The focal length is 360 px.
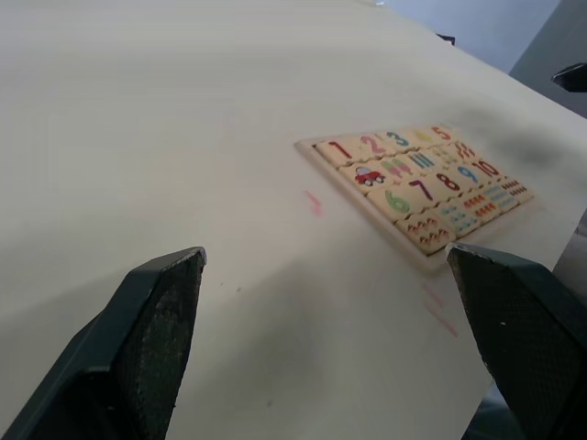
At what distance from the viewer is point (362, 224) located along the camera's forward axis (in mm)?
223

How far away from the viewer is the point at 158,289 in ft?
0.232

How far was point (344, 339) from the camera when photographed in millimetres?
158

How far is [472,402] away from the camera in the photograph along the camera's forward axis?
0.157 metres

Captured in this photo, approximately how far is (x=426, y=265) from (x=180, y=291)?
0.168 meters

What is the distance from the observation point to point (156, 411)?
6.8 cm

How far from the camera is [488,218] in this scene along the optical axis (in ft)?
0.897

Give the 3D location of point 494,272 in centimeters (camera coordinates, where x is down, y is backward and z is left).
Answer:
(1.2, -8.2, -4.6)

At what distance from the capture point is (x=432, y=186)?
0.279m

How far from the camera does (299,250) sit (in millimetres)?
189

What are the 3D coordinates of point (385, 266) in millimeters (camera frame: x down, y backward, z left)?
(26, -202, -51)

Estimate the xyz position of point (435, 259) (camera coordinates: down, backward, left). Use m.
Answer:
(0.024, -0.219, -0.086)

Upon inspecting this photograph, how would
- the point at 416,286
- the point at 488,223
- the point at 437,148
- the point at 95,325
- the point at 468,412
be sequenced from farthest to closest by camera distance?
the point at 437,148 > the point at 488,223 > the point at 416,286 > the point at 468,412 > the point at 95,325

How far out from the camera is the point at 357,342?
16.0 cm

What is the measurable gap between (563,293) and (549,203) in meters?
0.335

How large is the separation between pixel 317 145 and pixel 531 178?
25.2 cm

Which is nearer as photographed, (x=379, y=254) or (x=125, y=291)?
(x=125, y=291)

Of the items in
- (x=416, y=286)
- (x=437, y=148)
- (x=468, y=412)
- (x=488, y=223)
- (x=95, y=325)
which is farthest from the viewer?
(x=437, y=148)

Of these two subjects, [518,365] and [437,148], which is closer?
[518,365]

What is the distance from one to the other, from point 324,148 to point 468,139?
211mm

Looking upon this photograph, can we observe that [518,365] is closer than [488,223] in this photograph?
Yes

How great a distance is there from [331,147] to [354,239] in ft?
0.294
